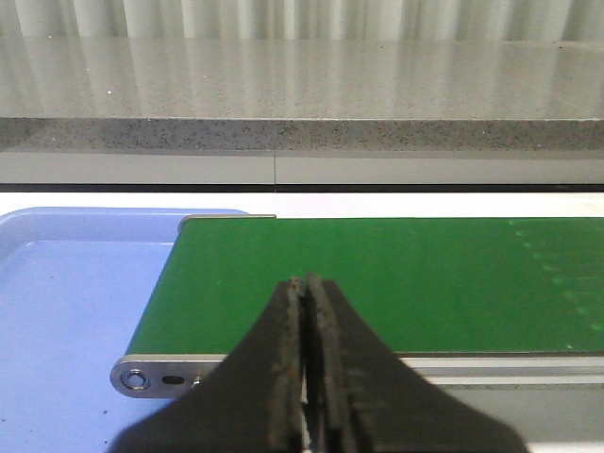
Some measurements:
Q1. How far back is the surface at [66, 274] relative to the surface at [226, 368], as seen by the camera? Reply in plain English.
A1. Roughly 34.4 cm.

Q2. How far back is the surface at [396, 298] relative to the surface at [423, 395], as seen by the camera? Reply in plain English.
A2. Roughly 22.5 cm.

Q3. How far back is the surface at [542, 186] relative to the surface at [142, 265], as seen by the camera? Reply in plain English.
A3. Roughly 15.2 cm.

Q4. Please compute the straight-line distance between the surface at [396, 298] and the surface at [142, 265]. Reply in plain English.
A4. approx 25.2 cm

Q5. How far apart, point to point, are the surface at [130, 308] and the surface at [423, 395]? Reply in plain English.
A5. Roughly 35.4 cm in a straight line.

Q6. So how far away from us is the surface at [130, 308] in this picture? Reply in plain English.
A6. Approximately 38.0 cm.

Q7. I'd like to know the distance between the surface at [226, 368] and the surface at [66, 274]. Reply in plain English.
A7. About 40.0 cm.

